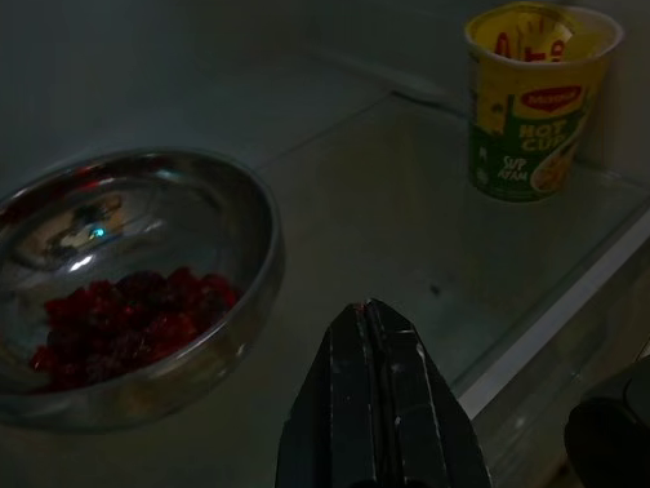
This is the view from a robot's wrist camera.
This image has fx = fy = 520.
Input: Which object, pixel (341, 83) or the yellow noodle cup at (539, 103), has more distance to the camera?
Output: Pixel (341, 83).
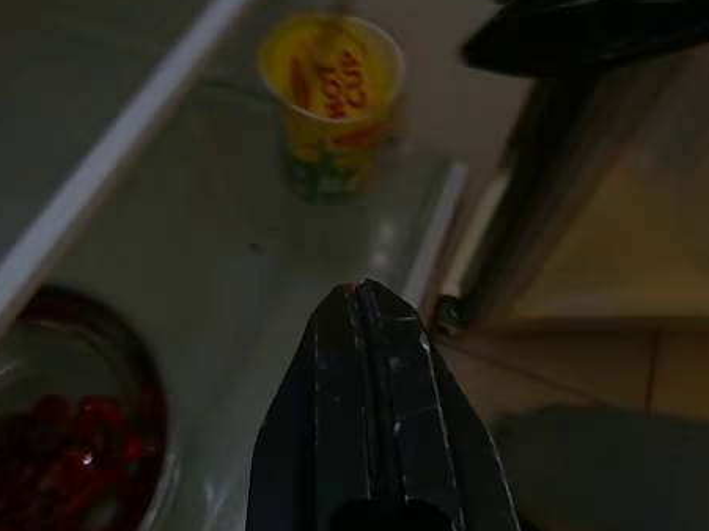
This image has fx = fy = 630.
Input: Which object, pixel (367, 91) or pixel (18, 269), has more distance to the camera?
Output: Pixel (367, 91).
